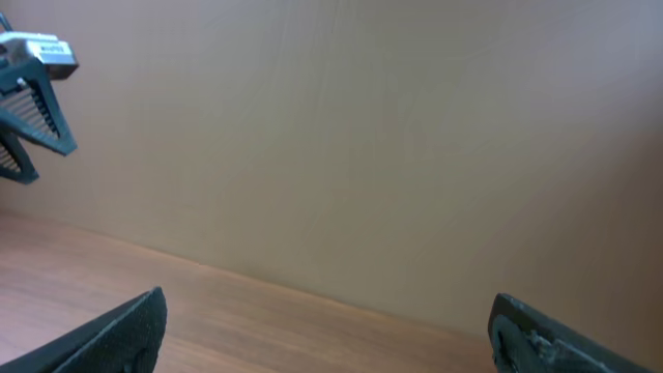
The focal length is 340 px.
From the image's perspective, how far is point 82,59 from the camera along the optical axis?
714mm

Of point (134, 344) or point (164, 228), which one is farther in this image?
point (164, 228)

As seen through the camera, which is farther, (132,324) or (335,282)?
(335,282)

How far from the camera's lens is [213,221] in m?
0.711

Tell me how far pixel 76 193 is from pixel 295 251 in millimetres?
546

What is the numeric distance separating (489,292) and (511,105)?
33.4cm

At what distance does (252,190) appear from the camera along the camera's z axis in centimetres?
68.0

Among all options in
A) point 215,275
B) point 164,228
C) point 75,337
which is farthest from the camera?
point 164,228

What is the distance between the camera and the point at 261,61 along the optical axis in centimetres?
63.1

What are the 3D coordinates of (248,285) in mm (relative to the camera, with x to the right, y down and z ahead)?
(-160, 199, 668)

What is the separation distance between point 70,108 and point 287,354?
71.2 cm

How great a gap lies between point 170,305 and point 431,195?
48.8cm

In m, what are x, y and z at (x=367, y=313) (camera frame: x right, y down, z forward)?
(0.074, 0.244, 0.640)

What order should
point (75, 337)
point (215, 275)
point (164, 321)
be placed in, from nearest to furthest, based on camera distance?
point (75, 337) → point (164, 321) → point (215, 275)

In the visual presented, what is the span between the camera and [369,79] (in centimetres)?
59.5

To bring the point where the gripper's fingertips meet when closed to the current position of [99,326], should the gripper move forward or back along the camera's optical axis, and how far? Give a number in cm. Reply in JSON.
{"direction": "back", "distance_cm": 2.5}

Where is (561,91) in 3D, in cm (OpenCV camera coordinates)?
(37.9, -15.2, 53.9)

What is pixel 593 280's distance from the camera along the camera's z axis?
56.6cm

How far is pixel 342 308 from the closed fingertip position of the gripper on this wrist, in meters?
0.583

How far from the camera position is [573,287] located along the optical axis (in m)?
0.575

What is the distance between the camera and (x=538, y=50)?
53.7cm

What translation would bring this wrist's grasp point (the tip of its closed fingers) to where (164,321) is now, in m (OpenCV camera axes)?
(-0.046, 0.004, -0.001)

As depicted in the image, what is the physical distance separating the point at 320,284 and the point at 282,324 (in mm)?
138

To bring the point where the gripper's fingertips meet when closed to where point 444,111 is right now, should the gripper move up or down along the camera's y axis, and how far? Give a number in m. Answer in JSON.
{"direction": "up", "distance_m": 0.163}

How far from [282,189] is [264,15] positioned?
32.6cm

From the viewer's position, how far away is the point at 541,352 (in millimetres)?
73
